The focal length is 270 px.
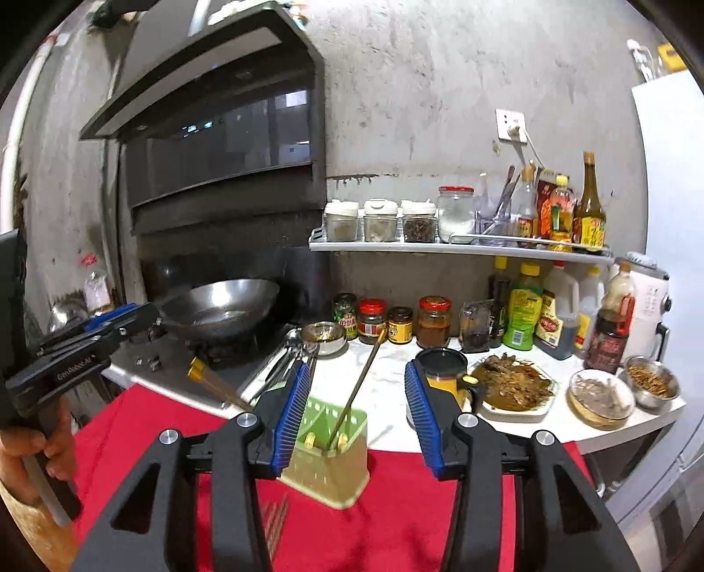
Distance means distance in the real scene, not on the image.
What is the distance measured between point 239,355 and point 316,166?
54.3cm

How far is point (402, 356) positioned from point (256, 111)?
79.5cm

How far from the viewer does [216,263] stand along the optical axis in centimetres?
85.4

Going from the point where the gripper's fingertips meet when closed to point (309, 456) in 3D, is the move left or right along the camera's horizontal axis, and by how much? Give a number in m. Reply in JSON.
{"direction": "left", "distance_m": 0.052}

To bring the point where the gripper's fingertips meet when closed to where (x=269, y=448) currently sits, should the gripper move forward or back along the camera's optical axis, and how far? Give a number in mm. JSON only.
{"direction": "back", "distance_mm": 61}

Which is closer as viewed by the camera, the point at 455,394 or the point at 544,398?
the point at 455,394

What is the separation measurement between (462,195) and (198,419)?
74.4cm

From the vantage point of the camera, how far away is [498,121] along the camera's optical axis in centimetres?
53.4

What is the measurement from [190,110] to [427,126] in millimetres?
760

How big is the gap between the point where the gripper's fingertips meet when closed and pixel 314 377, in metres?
0.51

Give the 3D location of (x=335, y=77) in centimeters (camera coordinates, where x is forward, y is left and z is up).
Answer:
(57.9, 5.7, 63.7)

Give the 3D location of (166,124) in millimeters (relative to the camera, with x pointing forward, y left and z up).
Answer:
(639, 682, 636)

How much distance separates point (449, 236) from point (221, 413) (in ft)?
2.03

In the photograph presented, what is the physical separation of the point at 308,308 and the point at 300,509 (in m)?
0.61

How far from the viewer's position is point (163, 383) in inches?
20.86

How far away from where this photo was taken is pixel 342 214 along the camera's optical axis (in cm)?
61.7

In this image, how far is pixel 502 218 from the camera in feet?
1.81

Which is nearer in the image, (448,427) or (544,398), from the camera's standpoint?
(448,427)

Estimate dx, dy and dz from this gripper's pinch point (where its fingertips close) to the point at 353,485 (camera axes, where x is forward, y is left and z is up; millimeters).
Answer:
(174, 3, -212)

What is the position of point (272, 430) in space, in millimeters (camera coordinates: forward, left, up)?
(75, 26, -41)

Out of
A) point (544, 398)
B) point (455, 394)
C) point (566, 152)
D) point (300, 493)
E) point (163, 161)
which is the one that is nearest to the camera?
point (300, 493)

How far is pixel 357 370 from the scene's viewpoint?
63.8 centimetres

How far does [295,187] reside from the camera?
27.13 inches

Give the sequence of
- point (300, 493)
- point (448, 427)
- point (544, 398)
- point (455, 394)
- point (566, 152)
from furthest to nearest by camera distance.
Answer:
point (566, 152)
point (544, 398)
point (455, 394)
point (300, 493)
point (448, 427)

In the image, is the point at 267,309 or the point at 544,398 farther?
the point at 267,309

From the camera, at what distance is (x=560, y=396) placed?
1.477ft

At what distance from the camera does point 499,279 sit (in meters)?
0.65
